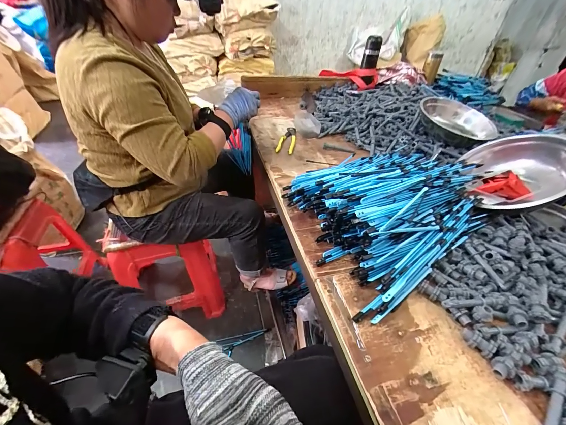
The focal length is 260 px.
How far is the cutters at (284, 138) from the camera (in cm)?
80.5
